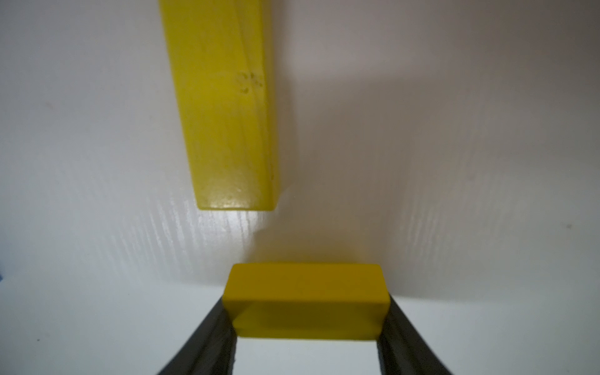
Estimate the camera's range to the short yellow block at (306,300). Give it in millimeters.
Around 79 millimeters.
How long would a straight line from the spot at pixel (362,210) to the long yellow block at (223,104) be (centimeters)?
6.7 centimeters
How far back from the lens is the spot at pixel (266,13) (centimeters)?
6.3 centimeters or so.
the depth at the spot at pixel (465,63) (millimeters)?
It's roughly 72 millimeters from the lens.
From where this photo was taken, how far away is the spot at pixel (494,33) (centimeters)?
6.9 centimeters from the camera.
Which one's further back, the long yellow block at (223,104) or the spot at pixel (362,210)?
The spot at pixel (362,210), I'd say.
